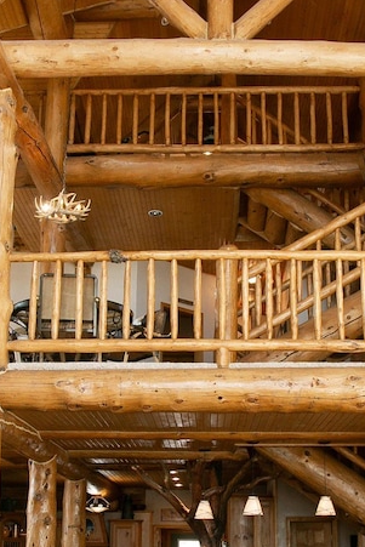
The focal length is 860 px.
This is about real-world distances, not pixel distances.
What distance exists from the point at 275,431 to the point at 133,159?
420cm

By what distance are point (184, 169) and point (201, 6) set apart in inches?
163

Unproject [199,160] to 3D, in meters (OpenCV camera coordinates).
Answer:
(0.23, -1.47, 11.29)

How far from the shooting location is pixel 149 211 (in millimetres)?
13342

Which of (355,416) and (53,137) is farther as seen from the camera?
(53,137)

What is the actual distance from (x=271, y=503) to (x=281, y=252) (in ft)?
20.8

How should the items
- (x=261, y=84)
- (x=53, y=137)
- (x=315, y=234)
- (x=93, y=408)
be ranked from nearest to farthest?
1. (x=93, y=408)
2. (x=315, y=234)
3. (x=53, y=137)
4. (x=261, y=84)

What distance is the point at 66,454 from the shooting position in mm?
10664

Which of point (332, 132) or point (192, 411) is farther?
point (332, 132)

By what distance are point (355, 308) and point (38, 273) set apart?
3670 millimetres

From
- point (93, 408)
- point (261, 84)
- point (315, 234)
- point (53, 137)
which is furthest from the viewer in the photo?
point (261, 84)

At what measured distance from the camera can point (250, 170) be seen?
37.0ft

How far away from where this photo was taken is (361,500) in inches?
400

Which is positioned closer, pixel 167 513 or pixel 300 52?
pixel 300 52

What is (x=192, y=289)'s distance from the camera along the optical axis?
1575 cm

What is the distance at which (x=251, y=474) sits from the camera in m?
12.2

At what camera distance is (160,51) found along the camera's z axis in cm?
841

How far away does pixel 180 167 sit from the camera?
1125 centimetres

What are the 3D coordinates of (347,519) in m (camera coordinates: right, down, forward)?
(2.43, 3.62, 12.39)

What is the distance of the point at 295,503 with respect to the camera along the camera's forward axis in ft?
42.0

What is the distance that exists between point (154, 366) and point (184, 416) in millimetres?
1146

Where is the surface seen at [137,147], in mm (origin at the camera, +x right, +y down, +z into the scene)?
(-577, -1627, 11190)

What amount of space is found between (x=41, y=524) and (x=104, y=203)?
4802 mm
